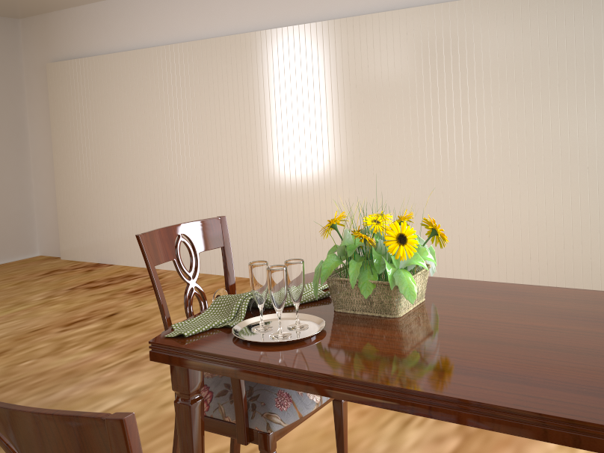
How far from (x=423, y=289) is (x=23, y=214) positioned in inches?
242

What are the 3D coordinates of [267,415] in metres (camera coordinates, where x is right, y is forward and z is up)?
(-0.08, 1.56, -0.43)

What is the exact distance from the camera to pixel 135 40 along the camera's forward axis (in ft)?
19.1

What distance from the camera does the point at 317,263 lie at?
501cm

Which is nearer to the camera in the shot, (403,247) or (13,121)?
(403,247)

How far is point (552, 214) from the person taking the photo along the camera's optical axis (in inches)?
157

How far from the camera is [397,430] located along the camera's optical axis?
2649 mm

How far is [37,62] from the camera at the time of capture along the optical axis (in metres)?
6.62

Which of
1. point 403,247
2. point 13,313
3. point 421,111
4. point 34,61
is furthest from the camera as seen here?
point 34,61

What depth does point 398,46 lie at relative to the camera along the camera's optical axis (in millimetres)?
4365

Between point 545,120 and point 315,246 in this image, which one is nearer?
point 545,120

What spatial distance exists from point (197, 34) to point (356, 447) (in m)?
3.90

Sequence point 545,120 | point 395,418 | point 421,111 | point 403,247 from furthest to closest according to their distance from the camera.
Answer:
point 421,111 > point 545,120 > point 395,418 > point 403,247

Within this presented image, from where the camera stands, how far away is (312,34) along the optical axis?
15.5ft

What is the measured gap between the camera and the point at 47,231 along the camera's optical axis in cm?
691

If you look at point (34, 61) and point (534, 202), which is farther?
point (34, 61)

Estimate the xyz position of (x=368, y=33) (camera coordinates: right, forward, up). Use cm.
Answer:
(46, 447, 134)

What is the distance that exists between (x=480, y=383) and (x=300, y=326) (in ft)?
1.50

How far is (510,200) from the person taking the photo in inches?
162

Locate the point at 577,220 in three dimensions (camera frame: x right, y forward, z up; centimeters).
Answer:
(165, 392, 3)

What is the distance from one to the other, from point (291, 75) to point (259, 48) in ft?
1.18

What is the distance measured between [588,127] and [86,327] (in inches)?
131

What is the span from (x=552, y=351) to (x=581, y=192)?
2.94 metres
